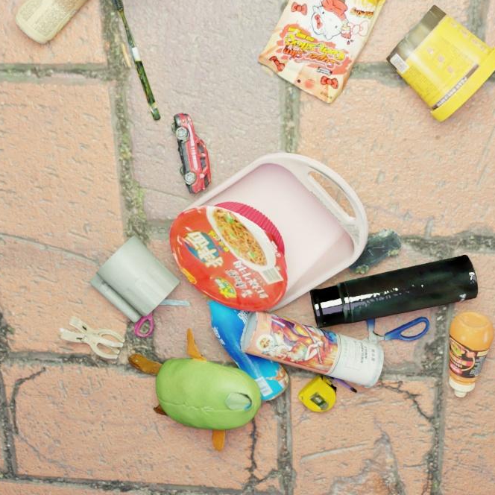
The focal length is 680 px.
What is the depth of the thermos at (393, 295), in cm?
104.0
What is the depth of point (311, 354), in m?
1.026
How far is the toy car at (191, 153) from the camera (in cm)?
101.2
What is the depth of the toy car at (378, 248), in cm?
104.8
